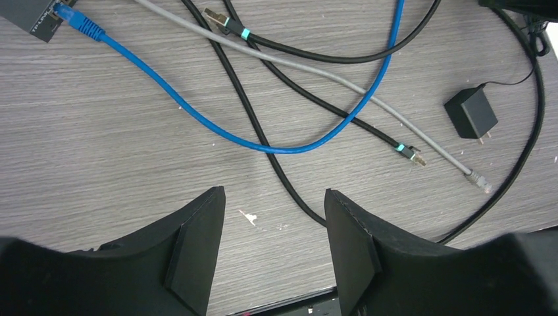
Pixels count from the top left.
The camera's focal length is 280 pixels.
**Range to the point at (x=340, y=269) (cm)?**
Depth: 11.1 cm.

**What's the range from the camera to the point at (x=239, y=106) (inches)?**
About 10.9 in.

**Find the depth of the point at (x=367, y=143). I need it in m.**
Maybe 0.315 m.

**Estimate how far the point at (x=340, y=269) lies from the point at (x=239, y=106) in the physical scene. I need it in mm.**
The distance is about 201 mm.

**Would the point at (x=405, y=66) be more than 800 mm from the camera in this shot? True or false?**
false

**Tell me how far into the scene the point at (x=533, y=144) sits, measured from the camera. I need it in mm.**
I'd say 367 mm.

